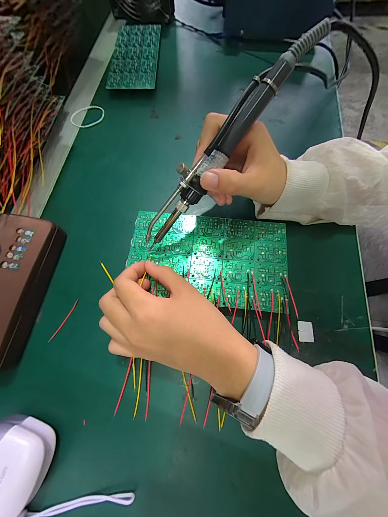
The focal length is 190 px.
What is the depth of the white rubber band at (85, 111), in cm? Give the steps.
Opposite edges: (70, 122), (104, 111)
Physical span ≈ 5.6 cm
Apparent span = sqrt((104 - 70)^2 + (122 - 111)^2) = 36 px
Distance = focal length * physical span / apparent span = 190 * 5.6 / 36 = 29.6 cm
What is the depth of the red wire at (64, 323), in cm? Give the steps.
Opposite edges: (78, 300), (48, 343)
Physical span ≈ 5.5 cm
Apparent span = sqrt((78 - 48)^2 + (343 - 300)^2) = 52 px
Distance = focal length * physical span / apparent span = 190 * 5.5 / 52 = 20.1 cm
